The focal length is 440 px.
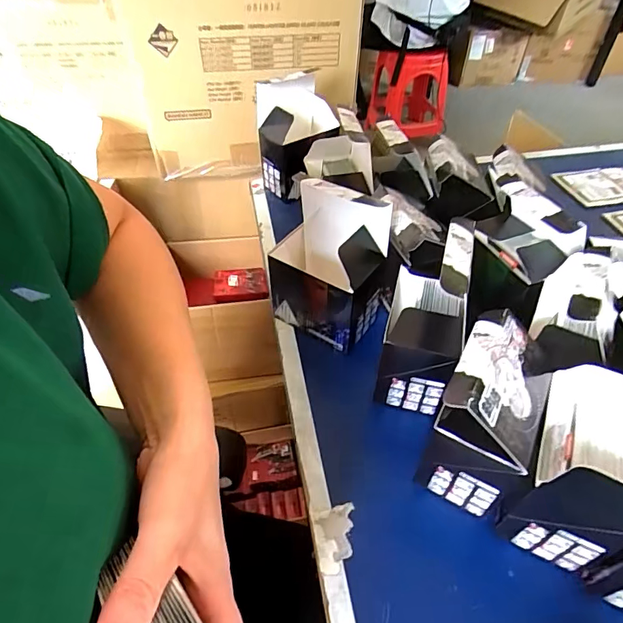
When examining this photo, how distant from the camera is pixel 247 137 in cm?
78.0

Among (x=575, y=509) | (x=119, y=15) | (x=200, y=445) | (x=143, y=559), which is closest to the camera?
(x=143, y=559)

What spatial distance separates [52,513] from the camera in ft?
0.631

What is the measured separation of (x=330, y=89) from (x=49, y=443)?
75.9 cm

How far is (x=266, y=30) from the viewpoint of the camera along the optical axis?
0.707m

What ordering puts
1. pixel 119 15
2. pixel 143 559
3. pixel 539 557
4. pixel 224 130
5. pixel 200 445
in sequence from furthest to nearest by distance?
pixel 224 130 → pixel 119 15 → pixel 539 557 → pixel 200 445 → pixel 143 559

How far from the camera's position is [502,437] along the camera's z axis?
0.983 ft

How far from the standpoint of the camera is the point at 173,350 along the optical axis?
30.2cm

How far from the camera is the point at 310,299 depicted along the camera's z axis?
467 mm

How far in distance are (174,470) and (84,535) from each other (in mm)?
55

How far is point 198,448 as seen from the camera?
262 millimetres

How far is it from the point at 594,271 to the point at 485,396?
169mm

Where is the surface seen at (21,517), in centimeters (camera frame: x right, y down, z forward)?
(-11.8, 8.4, 18.1)

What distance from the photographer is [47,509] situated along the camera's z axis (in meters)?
0.191

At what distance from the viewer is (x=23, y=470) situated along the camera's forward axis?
189mm

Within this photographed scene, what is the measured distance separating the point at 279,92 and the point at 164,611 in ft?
2.257

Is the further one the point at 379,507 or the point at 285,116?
the point at 285,116

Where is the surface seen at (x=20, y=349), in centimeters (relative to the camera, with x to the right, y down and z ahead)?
(-13.9, 1.8, 21.3)

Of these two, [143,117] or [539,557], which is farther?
[143,117]

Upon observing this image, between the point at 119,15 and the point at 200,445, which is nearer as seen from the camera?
the point at 200,445

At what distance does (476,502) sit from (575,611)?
3.87 inches

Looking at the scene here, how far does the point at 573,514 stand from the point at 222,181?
736 mm

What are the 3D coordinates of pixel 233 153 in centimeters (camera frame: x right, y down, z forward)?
(-13.8, -28.1, 79.1)
